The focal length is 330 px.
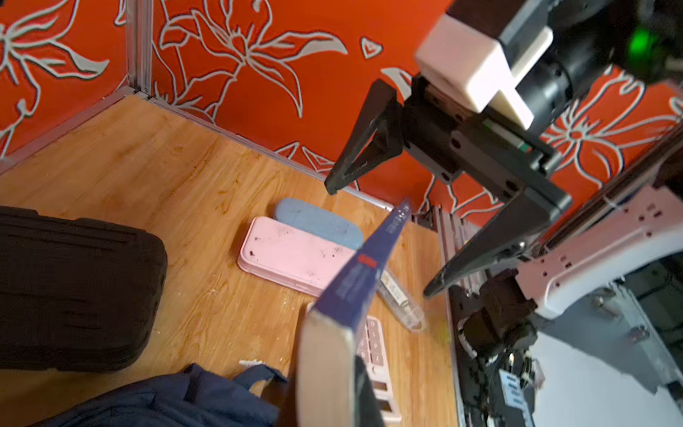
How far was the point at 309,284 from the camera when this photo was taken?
495mm

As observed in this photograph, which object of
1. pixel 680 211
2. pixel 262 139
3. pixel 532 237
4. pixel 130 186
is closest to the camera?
pixel 532 237

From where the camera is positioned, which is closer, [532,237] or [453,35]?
[453,35]

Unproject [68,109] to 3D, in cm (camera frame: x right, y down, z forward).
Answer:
(-48.7, -17.3, 55.0)

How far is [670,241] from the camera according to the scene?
1.226 ft

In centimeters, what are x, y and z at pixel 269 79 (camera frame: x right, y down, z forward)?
(-15.3, -26.6, 66.9)

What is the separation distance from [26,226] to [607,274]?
66.8 cm

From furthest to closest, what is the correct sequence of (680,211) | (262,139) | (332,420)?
1. (262,139)
2. (680,211)
3. (332,420)

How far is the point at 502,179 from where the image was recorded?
19.6cm

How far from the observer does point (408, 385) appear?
0.487 m

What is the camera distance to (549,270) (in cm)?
45.3

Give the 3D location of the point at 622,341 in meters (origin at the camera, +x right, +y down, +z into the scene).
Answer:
(0.600, 0.254, 0.754)

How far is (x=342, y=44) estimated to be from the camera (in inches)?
23.89

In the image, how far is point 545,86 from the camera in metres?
0.207

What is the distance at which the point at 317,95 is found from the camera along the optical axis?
0.678 meters

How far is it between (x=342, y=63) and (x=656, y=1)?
1.644ft

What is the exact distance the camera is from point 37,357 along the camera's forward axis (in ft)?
0.989

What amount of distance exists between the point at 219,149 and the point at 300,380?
2.124 ft

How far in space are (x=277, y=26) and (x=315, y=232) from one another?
0.374 m

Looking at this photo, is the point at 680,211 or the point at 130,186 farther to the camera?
the point at 130,186

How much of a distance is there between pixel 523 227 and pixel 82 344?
0.376 metres
